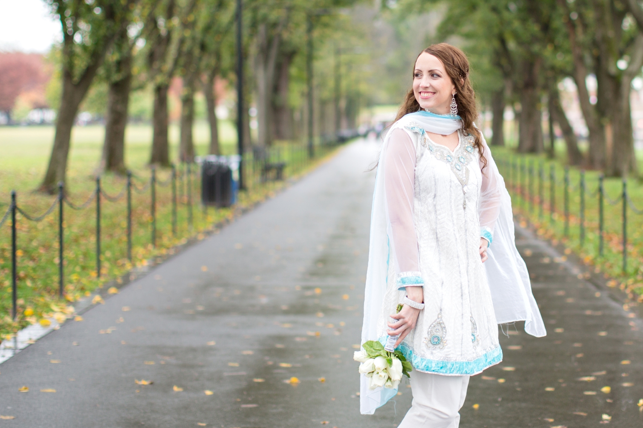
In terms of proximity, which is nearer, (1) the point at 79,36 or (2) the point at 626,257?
(2) the point at 626,257

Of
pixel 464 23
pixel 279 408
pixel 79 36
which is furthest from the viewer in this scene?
pixel 464 23

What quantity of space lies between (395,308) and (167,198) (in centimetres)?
1756

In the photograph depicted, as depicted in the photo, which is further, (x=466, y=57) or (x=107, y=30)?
(x=107, y=30)

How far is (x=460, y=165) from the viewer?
351 cm

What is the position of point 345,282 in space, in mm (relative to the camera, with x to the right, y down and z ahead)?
(278, 782, 10298)

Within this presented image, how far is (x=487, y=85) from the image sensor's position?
4911cm

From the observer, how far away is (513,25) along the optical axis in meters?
29.7

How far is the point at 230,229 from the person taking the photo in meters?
15.6

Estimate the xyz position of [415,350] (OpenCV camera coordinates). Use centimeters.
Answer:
(35, 51, 338)

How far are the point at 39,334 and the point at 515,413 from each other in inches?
159

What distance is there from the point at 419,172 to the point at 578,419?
2.65 metres

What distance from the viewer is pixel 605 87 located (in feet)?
82.7

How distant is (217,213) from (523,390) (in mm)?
12758

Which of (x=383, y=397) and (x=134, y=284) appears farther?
(x=134, y=284)

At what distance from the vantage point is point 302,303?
29.5 feet

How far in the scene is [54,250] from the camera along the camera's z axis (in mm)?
11758

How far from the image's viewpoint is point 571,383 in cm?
614

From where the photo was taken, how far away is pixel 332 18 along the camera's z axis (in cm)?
4669

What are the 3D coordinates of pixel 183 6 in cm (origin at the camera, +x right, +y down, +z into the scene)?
(-439, -661, 2834)

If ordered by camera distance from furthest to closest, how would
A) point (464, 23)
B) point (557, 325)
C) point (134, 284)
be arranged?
1. point (464, 23)
2. point (134, 284)
3. point (557, 325)

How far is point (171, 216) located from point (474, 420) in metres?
12.3

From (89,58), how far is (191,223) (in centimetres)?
554
